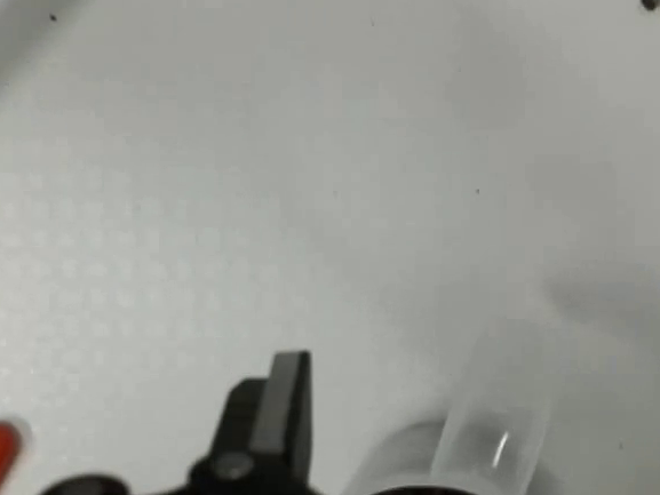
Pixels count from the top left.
### Camera distance of pixel 331,327?
About 324 millimetres

### Estimate the real-world distance between pixel 470,142 and pixel 594,158.
About 45 millimetres

### depth of pixel 177,76
About 326 millimetres

### Does pixel 192,77 sit beyond the 200 millimetres mark from the camera?
Yes

### Not the pixel distance, the real one: how far is pixel 108,384 from pixel 331,327?
About 94 millimetres

### Could you estimate how far pixel 470,142 is from the camera?
About 310 millimetres

### What's the length of the vector from pixel 192,77 to pixel 177,76?
About 6 millimetres

### camera to pixel 594,158 distance pls
About 302 millimetres

